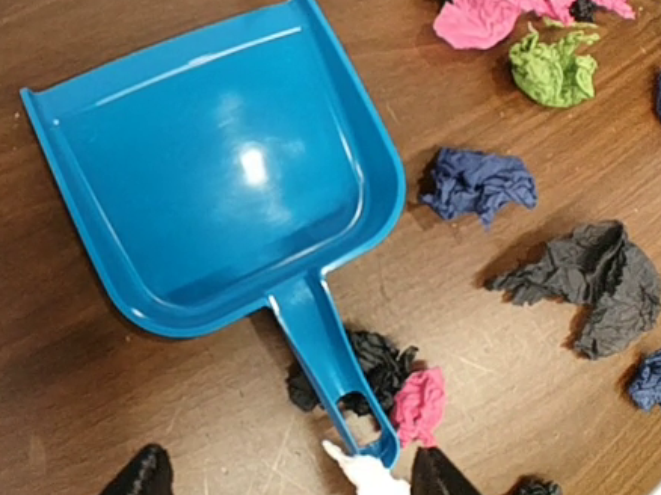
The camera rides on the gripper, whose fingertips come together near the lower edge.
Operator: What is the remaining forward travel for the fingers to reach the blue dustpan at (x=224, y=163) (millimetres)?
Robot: 121 millimetres in the pointing direction.
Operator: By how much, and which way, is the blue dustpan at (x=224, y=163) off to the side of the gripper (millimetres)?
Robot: I'd say 26 millimetres left.
